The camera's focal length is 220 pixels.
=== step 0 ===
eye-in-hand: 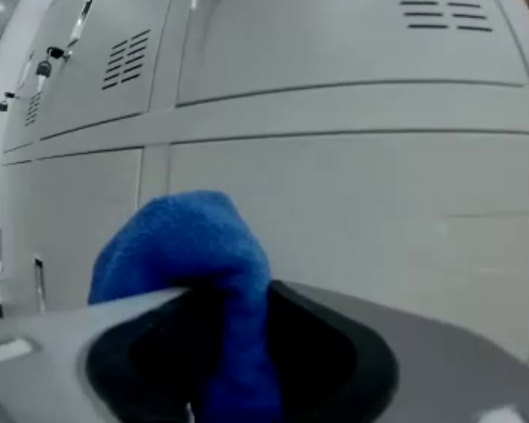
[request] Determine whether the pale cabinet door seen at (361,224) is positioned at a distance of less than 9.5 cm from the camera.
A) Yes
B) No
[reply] B
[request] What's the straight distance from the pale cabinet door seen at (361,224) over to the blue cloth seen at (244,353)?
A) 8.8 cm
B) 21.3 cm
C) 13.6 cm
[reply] A
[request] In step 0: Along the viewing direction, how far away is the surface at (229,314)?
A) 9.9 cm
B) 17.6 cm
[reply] A
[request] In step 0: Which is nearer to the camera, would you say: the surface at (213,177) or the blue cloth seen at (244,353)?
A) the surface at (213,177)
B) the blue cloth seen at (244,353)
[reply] B
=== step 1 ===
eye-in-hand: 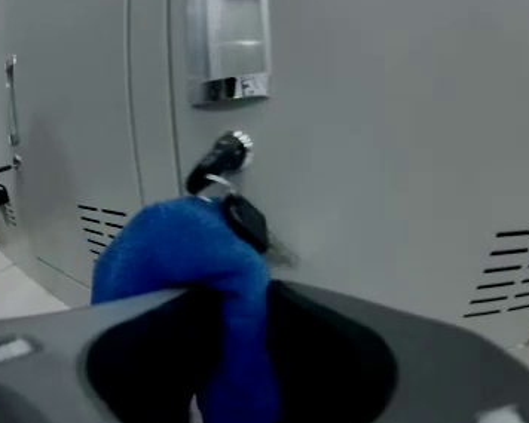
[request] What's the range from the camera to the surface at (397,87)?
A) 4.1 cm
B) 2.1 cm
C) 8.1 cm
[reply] C
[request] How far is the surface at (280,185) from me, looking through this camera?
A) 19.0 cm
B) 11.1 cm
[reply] B
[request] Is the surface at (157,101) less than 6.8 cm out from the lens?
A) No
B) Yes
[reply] A
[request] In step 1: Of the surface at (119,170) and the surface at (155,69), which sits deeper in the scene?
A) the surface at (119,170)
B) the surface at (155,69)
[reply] A
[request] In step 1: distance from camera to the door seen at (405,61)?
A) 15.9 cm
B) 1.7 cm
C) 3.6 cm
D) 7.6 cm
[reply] D
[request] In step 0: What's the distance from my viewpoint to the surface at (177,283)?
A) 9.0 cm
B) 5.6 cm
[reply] A
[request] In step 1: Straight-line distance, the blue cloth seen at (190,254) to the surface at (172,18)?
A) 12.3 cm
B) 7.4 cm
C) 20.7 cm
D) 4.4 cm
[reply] A
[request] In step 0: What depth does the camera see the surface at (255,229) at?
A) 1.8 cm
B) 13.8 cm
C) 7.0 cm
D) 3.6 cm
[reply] B
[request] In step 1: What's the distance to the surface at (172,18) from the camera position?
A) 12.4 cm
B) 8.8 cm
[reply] B
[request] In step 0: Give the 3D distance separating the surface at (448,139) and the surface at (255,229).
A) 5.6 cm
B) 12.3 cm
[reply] B
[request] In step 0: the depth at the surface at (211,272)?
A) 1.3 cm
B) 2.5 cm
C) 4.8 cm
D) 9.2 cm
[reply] D
